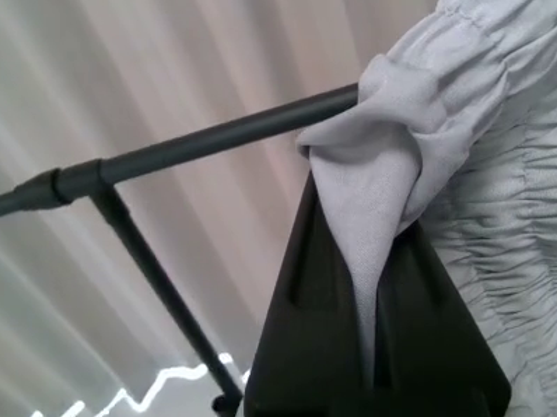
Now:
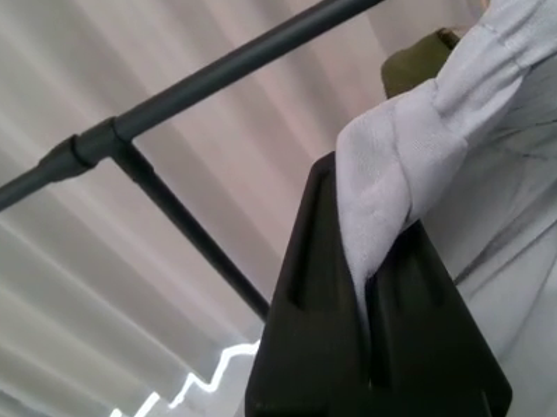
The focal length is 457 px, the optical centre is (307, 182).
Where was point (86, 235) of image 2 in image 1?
[44, 234]
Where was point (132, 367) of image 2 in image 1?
[64, 374]
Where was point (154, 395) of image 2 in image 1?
[79, 404]
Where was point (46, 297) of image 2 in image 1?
out of view
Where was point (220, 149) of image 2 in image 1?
[198, 173]
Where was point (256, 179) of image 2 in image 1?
[228, 209]
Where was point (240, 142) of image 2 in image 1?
[219, 170]
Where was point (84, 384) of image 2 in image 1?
[10, 384]
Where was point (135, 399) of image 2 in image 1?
[60, 406]
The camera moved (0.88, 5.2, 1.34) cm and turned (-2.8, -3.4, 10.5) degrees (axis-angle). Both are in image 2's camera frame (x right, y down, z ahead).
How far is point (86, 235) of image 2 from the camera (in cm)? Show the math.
In image 1: (44, 234)
Lens distortion: small
Without the rotation = (44, 234) rotated by (2.8, 3.4, -10.5) degrees = (92, 253)
Disparity in y = 253 − 235 = 18 px
Pixels from centre = 253 − 182 = 71 px
Depth = (focal length × move down − pixels from centre × move ahead) / disparity = (457 × 5.2 − 71 × 1.34) / 18 = (2376.4 − 95.14) / 18 = 2281.26 / 18 = 126.7 cm
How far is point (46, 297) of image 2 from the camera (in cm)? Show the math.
In image 1: out of view, so can't triangulate
Estimated depth ≈ 132.2 cm
